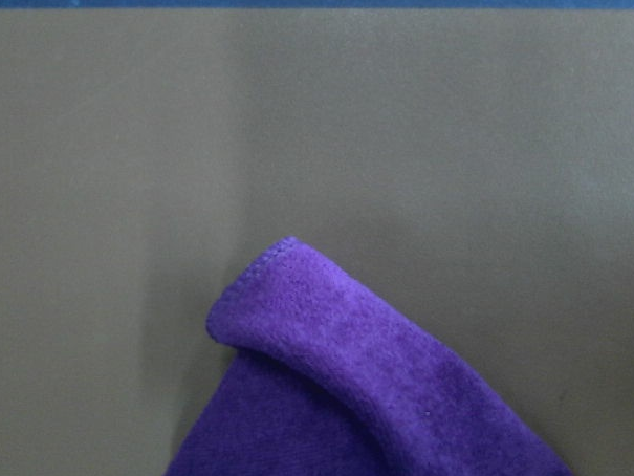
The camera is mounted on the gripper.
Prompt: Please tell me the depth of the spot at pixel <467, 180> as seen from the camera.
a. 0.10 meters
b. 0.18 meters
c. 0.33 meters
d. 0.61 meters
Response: b

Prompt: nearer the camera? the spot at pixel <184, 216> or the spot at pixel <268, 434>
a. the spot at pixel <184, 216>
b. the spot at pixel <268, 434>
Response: b

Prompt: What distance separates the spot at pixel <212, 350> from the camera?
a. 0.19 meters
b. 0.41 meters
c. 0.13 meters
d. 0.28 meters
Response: a

